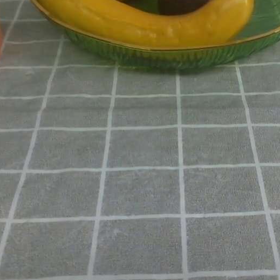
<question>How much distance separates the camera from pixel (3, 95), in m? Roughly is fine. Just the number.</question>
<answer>0.37</answer>
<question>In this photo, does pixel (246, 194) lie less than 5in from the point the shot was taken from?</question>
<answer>No</answer>
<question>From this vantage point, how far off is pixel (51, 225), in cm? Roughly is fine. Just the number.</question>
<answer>28</answer>
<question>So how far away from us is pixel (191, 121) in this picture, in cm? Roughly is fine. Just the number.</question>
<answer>34</answer>
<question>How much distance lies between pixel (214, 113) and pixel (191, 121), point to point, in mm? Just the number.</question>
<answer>18</answer>
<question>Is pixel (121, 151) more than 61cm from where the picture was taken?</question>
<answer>No</answer>
